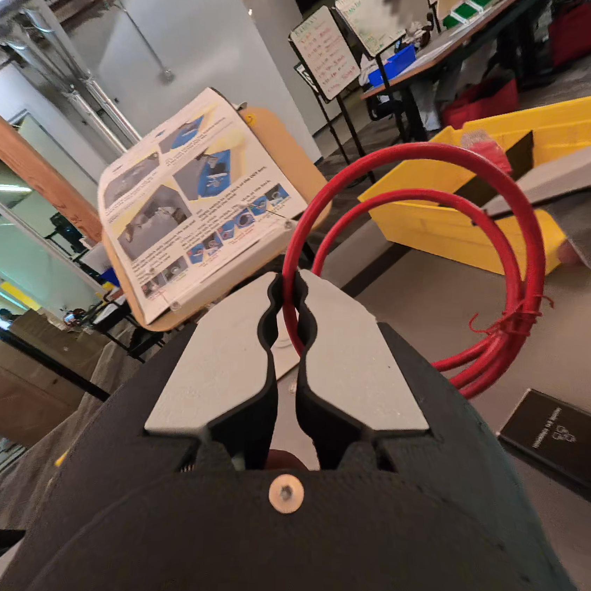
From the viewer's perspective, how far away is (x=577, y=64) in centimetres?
227.0

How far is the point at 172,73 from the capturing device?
3.607 metres

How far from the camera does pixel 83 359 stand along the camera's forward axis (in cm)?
333.5

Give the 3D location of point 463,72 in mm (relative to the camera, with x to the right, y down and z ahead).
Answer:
(1576, -2099, 2720)

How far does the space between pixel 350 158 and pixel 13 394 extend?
4.568m

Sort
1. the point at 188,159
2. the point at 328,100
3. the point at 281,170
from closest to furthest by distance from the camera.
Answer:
1. the point at 281,170
2. the point at 188,159
3. the point at 328,100

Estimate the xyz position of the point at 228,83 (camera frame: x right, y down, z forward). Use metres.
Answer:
(-0.935, -2.932, 3.898)

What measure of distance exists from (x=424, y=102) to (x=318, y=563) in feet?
9.833

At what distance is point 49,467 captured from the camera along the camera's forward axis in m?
2.205

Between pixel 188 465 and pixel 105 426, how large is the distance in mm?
22

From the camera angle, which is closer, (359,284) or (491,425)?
(491,425)

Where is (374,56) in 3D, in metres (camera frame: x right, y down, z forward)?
(0.387, -1.187, 1.419)

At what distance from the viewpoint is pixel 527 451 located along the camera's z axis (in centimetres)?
20.7

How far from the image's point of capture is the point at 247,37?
3836 millimetres

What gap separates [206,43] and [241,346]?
5.010 m

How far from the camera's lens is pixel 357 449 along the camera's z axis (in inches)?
2.32

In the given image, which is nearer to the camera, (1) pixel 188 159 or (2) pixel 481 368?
(2) pixel 481 368

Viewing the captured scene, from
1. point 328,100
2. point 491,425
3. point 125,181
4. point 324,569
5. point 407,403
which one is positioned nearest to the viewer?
point 324,569

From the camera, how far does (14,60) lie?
9.236 feet

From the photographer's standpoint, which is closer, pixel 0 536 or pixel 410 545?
pixel 410 545

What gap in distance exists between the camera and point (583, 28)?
2226 millimetres

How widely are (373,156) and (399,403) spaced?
3.61 inches

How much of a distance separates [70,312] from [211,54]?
415.1cm
